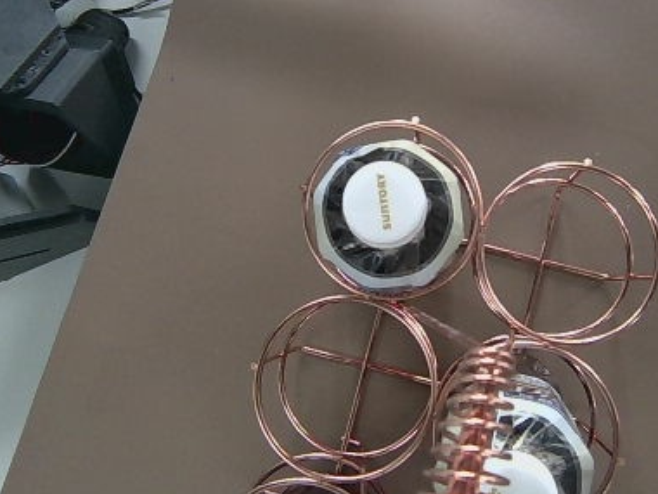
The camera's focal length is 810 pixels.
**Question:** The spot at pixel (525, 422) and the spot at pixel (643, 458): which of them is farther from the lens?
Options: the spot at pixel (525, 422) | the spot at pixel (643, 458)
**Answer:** the spot at pixel (643, 458)

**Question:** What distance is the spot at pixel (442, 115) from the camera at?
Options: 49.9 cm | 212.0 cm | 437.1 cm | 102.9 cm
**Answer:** 49.9 cm

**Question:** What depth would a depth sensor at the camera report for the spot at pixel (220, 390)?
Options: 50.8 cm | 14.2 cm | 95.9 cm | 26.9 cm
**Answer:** 50.8 cm

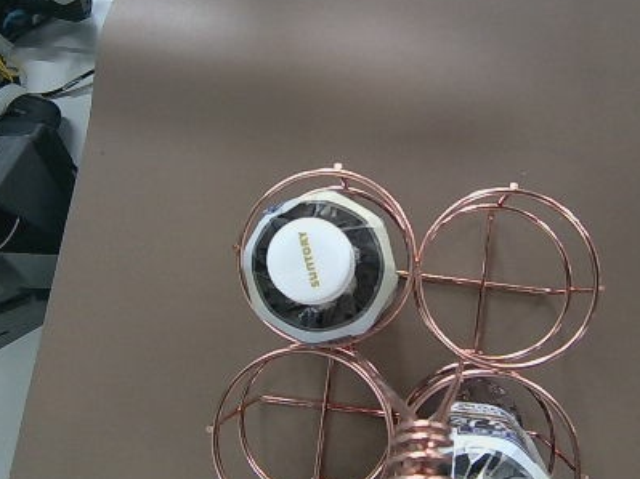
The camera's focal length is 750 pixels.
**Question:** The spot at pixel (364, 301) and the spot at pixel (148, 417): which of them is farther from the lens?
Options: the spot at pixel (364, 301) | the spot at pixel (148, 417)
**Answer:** the spot at pixel (148, 417)

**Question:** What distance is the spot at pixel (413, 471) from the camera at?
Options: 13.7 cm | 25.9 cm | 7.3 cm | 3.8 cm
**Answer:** 25.9 cm

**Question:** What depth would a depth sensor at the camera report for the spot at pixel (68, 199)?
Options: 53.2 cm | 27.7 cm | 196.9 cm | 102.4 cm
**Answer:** 53.2 cm

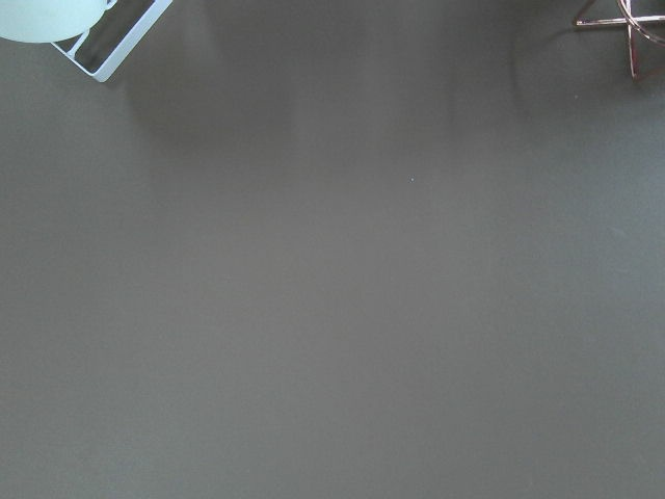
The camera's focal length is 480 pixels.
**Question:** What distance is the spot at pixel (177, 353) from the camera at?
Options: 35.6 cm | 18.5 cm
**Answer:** 35.6 cm

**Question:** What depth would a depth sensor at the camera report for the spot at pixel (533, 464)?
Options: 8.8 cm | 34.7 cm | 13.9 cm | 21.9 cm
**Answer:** 34.7 cm

